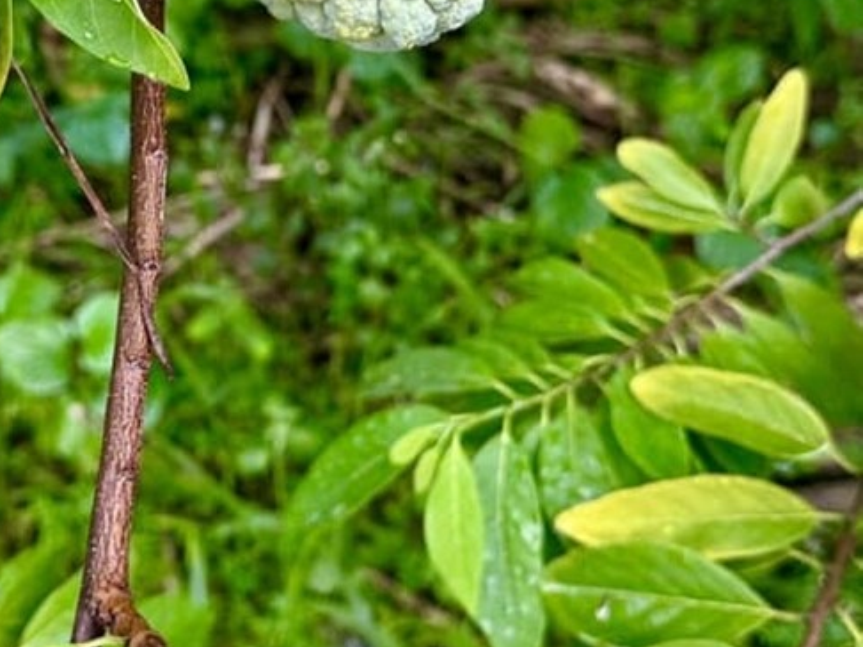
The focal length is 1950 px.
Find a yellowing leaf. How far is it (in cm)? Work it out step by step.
Pixel: (695, 516)
Edges: (554, 519), (817, 516)
Span in the image = √((817 - 554)² + (519 - 516)²) = 263 px
Physical span ≈ 7.9 cm
Depth = focal length · physical span / span in the image = 1950 · 7.9 / 263 = 58.6 cm
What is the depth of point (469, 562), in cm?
58.2
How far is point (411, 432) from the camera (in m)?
0.61
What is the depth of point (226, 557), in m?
0.87
